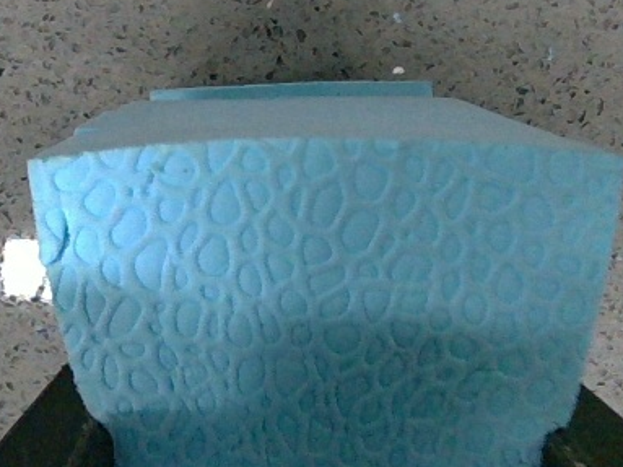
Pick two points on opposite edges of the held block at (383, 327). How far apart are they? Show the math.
True span: about 5.8 cm
Endpoints: (59, 327), (592, 327)
Apparent span = 592 - 59 = 533 px
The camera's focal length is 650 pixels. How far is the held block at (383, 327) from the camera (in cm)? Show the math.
Distance = focal length * true span / apparent span = 650 * 5.8 / 533 = 7.1 cm
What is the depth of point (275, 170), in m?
0.066
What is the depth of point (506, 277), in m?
0.067
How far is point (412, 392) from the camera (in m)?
0.070
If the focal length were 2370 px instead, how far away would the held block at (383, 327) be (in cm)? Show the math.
Distance = focal length * true span / apparent span = 2370 * 5.8 / 533 = 25.8 cm
